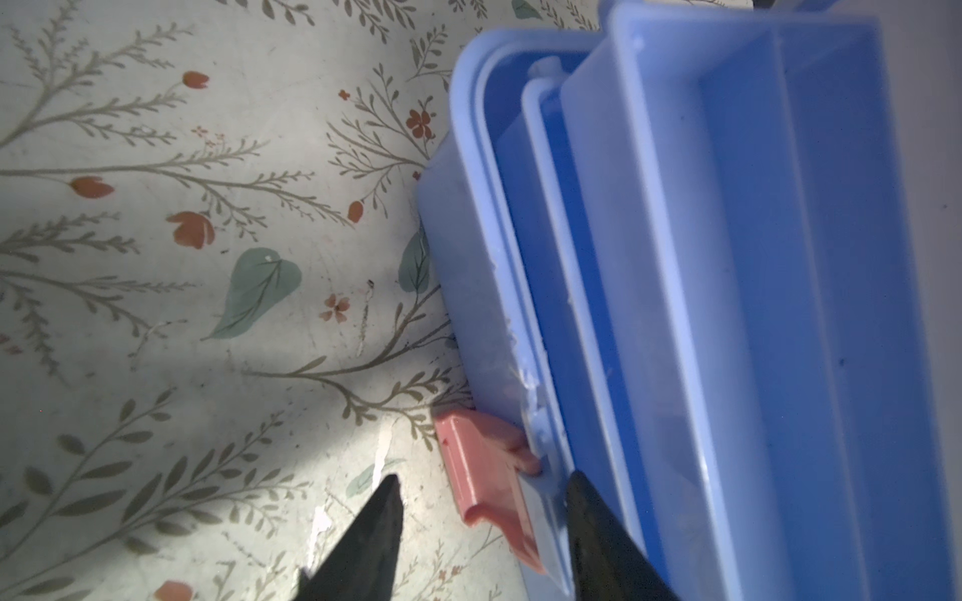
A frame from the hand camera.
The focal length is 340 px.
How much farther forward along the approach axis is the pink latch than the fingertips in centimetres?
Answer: Depth-wise, along the approach, the pink latch lies in front of the fingers by 2.8 cm.
